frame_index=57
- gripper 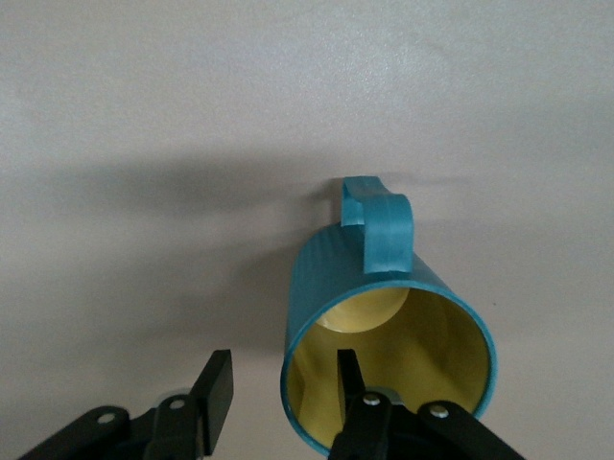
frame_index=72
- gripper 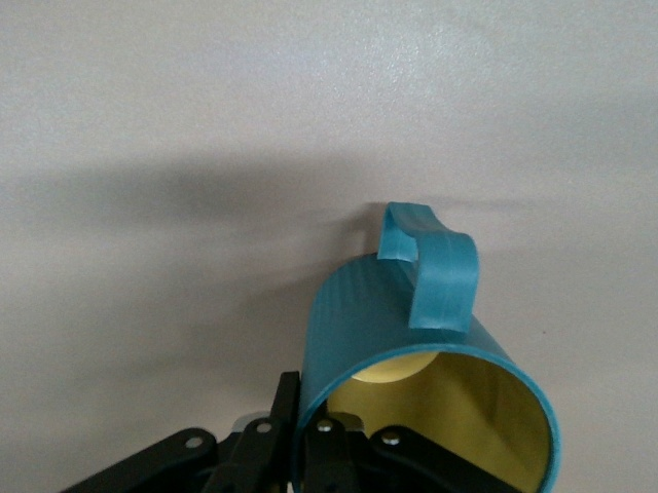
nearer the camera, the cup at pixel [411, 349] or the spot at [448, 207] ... the cup at pixel [411, 349]
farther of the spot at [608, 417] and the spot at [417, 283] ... the spot at [608, 417]
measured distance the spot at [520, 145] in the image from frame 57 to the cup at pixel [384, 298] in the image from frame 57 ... 4.5 inches
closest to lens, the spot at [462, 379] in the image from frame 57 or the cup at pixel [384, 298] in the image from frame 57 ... the spot at [462, 379] in the image from frame 57
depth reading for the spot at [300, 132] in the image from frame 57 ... 7.9 inches
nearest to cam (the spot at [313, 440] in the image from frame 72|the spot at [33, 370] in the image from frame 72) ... the spot at [313, 440] in the image from frame 72
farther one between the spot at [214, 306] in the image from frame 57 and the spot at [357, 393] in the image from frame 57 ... the spot at [214, 306] in the image from frame 57
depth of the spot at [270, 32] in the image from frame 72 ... 6.5 inches
